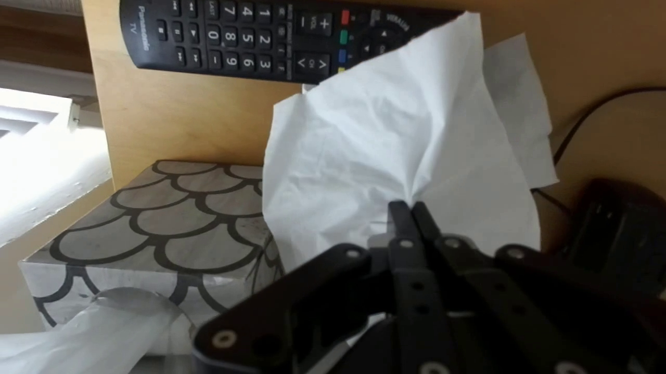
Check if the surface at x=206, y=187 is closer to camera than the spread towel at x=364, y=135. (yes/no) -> no
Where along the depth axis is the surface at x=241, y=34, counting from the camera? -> 23.0 cm
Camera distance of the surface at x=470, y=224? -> 15.9 cm
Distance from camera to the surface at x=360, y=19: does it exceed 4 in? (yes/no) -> yes
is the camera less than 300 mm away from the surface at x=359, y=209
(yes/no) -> yes
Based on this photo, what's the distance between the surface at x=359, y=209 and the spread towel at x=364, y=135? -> 3.2 cm
